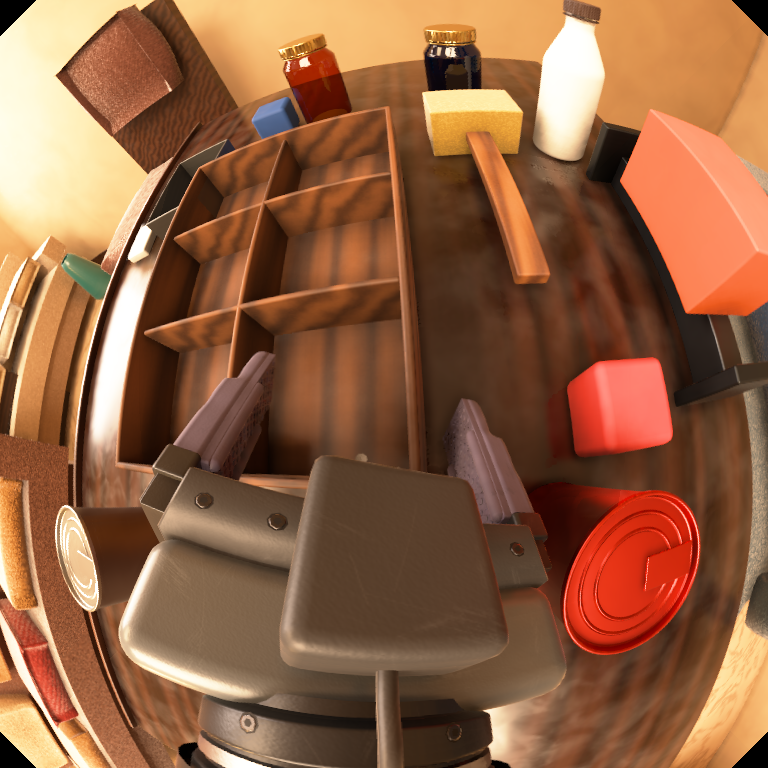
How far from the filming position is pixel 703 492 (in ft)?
0.45

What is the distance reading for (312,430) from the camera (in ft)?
0.66

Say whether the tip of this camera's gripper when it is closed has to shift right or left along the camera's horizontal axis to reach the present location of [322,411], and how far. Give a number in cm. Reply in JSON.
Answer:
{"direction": "left", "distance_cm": 3.1}

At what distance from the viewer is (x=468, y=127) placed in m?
0.22

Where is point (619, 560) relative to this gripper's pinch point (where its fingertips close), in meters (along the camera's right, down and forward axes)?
(0.090, 0.053, -0.084)

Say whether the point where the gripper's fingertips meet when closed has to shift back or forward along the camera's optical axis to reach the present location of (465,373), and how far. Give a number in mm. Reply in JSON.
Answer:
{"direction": "forward", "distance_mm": 40}

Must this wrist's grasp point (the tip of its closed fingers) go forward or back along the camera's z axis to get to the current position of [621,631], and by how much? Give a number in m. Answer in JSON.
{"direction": "back", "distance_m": 0.094}

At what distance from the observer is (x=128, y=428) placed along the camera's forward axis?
0.18 metres

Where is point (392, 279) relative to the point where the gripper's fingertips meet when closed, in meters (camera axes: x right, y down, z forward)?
(0.014, -0.066, 0.008)

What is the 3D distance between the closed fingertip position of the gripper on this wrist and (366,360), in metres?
0.06

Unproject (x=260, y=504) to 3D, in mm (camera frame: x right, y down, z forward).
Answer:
(-28, 27, 64)

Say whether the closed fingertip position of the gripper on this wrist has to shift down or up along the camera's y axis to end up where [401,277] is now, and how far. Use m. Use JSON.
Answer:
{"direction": "up", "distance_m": 0.063}

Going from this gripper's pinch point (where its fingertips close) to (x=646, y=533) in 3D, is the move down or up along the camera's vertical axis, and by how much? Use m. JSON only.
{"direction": "down", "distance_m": 0.045}

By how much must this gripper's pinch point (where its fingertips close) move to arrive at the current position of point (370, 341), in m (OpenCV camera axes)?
(0.000, -0.037, 0.053)

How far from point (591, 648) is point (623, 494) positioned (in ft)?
0.19

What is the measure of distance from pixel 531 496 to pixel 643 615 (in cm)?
10.2

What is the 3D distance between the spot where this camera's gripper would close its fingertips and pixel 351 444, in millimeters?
49

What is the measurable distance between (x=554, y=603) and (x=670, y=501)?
2.22 inches

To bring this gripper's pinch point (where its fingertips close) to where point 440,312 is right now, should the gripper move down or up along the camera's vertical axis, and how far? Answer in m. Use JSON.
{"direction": "up", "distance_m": 0.058}

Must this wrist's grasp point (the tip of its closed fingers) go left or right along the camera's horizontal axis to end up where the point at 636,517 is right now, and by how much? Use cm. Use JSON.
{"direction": "right", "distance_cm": 9.7}
